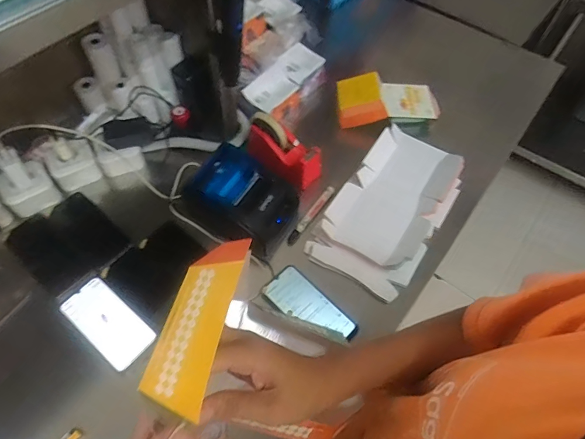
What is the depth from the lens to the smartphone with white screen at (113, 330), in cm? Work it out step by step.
Edge pixels: (72, 294), (137, 358)
Real span parallel to the image plane ~ 14.7 cm
Apparent span = sqrt((137 - 72)**2 + (358 - 294)**2) = 91 px
Focal length ~ 400 px
Depth = focal length * real span / apparent span = 400 * 14.7 / 91 = 64.6 cm
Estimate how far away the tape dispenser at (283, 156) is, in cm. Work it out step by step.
Edge pixels: (250, 127), (319, 177)
Real span parallel to the image plane ~ 16.8 cm
Apparent span = sqrt((319 - 250)**2 + (177 - 127)**2) = 85 px
Depth = focal length * real span / apparent span = 400 * 16.8 / 85 = 79.1 cm
